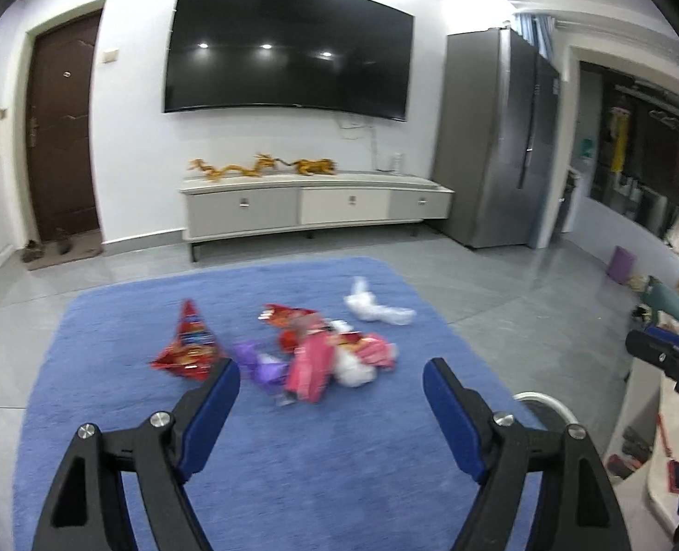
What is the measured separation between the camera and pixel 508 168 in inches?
66.34

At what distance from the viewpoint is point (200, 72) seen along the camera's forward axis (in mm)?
1093

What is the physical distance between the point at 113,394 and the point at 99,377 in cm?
3.8

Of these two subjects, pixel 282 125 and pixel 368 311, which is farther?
pixel 282 125

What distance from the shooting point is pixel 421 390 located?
11.19 inches

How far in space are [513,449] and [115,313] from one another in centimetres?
47.0

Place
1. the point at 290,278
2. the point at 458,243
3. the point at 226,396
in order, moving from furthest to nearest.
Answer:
the point at 458,243 → the point at 290,278 → the point at 226,396

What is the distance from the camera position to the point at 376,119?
1755 millimetres

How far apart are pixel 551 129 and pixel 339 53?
1847 mm

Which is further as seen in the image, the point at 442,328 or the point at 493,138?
the point at 493,138

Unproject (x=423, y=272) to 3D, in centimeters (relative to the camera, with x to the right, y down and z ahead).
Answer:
(47.9, -1.9, 156.9)

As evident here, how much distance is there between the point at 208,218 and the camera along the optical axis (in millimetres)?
1331

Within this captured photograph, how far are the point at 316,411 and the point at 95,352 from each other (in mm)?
298

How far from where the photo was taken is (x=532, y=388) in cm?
84.6

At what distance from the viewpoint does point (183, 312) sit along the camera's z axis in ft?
0.841

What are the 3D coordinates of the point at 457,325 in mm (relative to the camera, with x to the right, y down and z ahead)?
(522, 216, 1164)

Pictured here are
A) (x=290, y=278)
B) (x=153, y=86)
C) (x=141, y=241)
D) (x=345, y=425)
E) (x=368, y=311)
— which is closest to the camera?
(x=345, y=425)

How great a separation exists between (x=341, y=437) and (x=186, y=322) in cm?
18.8

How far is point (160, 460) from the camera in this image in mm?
51

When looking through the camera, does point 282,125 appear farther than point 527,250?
No

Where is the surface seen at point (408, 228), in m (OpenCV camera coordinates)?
(0.549, -0.379, 2.196)

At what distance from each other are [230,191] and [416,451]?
1396 millimetres

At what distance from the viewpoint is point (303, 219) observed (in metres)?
1.596
